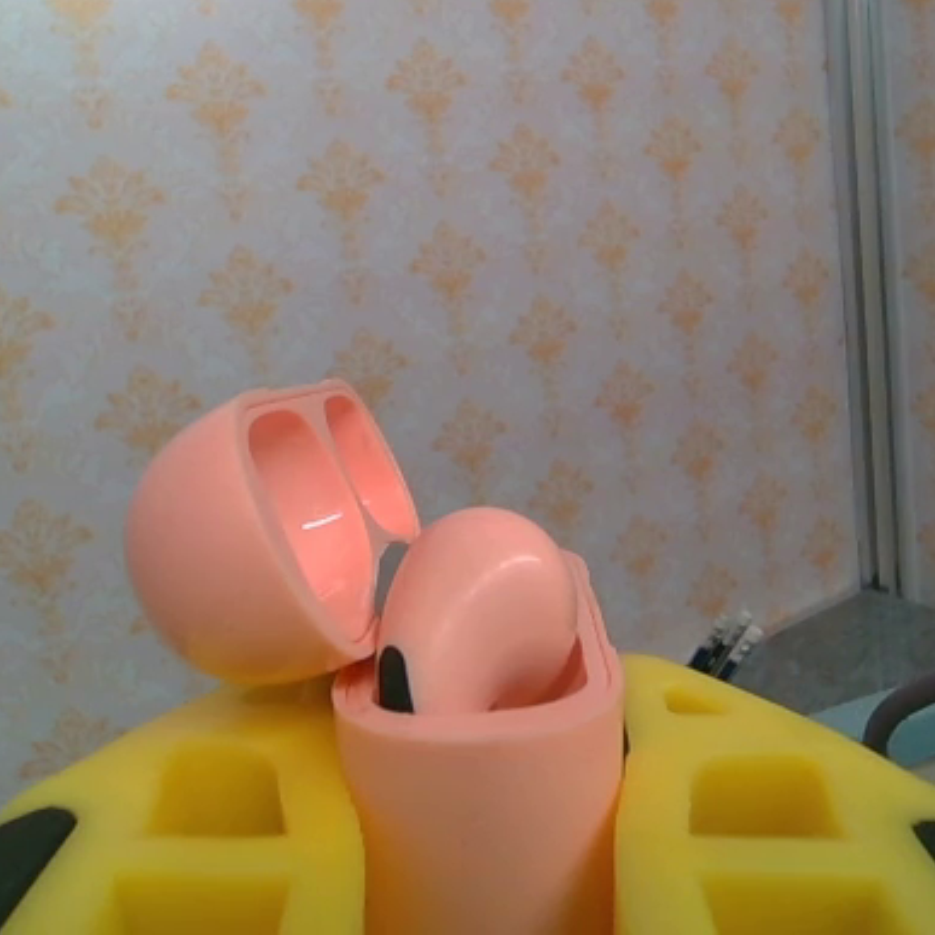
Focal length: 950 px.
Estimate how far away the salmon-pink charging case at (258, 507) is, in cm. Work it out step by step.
Real size ≈ 2.1 cm
Endpoints: (219, 408), (325, 673)
Size in pixels = √((325 - 219)² + (673 - 408)²) = 285 px
Distance = focal length · real size / size in pixels = 950 · 2.1 / 285 = 7.0 cm
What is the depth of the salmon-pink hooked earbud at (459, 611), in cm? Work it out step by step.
Real size ≈ 1.6 cm
Endpoints: (382, 611), (576, 611)
Size in pixels = 576 - 382 = 194 px
Distance = focal length · real size / size in pixels = 950 · 1.6 / 194 = 7.8 cm
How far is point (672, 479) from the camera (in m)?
0.775
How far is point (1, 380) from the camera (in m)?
0.516
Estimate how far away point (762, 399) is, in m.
0.823
